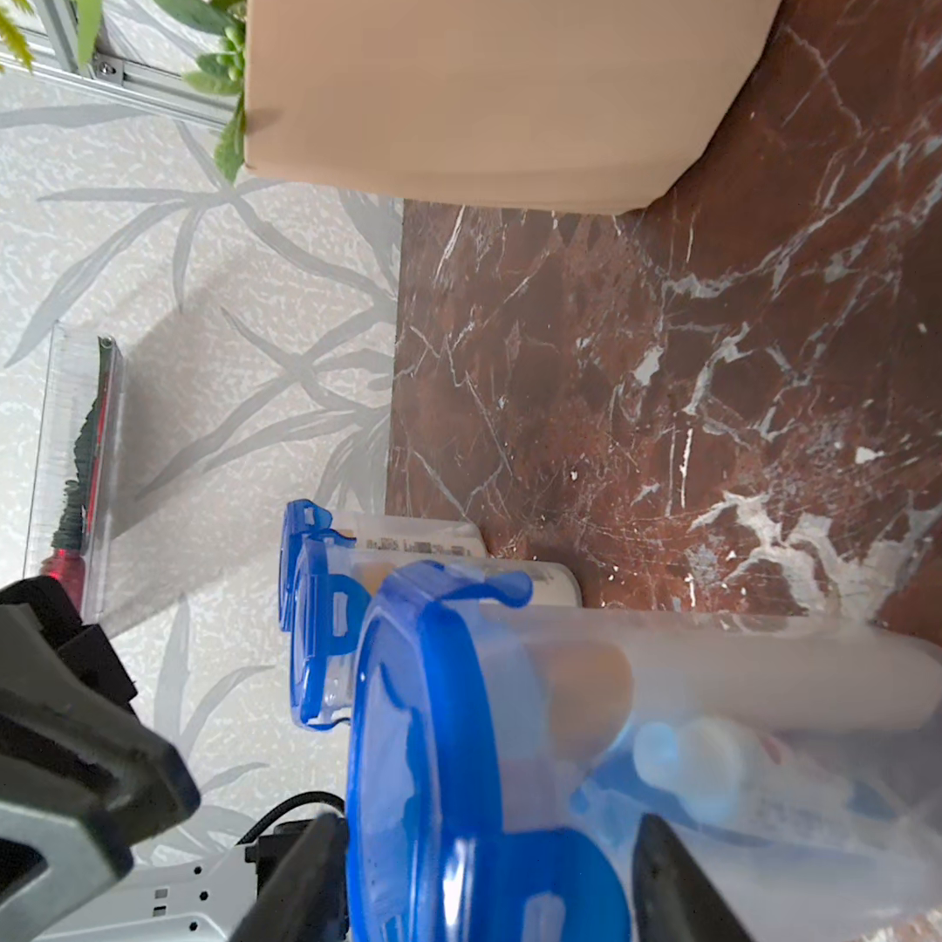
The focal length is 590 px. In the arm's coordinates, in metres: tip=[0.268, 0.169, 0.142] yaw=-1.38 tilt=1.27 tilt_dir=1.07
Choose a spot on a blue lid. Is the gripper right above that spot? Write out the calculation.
Blue lid: at (318, 583)
Spot straight below the gripper: (929, 777)
Gap right in the image ≈ -0.177 m
Gap up in the image ≈ 0.047 m
Image right, in the arm's axes = (cos(yaw), sin(yaw)) = (cos(-1.38), sin(-1.38)) = (0.190, -0.982)
Image up, in the arm's axes = (-sin(yaw), cos(yaw)) = (0.982, 0.190)
Move = gap right * image right + gap up * image up = -0.177 * (0.190, -0.982) + 0.047 * (0.982, 0.190) = (0.013, 0.183) m
Goal = tip + move = (0.268, 0.169) + (0.013, 0.183) = (0.281, 0.352) m
Distance to move = sqrt(0.013^2 + 0.183^2) = 0.183 m
Lined up (within 0.02 m)? 0.183 >= 0.02, so no
